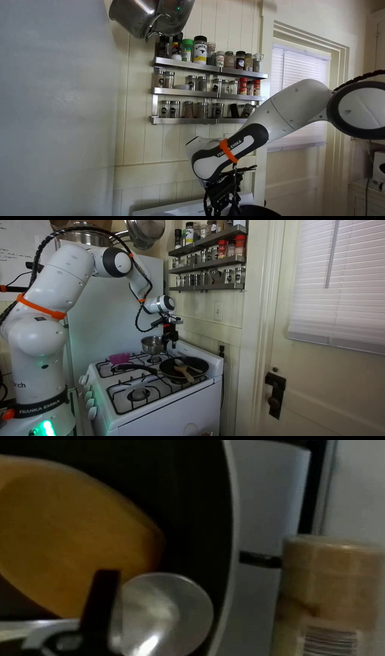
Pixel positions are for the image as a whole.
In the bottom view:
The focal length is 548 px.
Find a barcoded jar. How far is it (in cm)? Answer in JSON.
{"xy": [330, 618], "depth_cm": 23.5}
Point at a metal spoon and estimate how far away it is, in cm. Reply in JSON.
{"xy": [165, 615], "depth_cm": 24.4}
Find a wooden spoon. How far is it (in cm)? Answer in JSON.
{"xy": [61, 529], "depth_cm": 26.4}
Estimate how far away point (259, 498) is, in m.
0.293
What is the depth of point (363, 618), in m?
0.238
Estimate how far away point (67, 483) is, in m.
0.263
